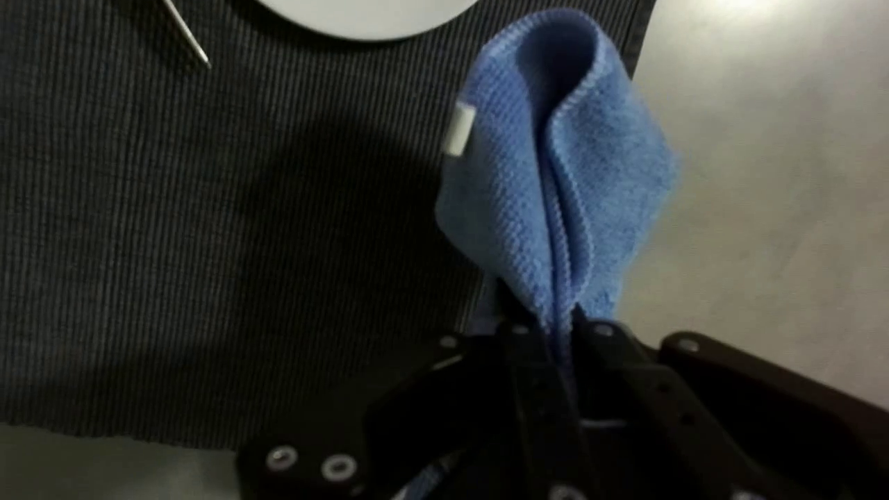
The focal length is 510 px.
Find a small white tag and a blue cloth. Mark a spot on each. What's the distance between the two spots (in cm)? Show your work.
Small white tag: at (464, 112), depth ≈ 14.3 cm
Blue cloth: at (557, 182), depth ≈ 14.4 cm
Difference across the image ≈ 3.3 cm
Depth difference = 14.4 − 14.3 = 0.1 cm
Distance = √(difference across the image² + depth difference²) = √(3.3² + 0.1²) = 3.3 cm
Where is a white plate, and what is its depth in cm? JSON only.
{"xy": [387, 21], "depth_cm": 20.1}
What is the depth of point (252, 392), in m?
0.242
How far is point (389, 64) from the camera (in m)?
0.213
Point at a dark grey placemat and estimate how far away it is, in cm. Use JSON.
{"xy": [230, 259], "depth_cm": 22.5}
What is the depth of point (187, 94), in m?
0.208
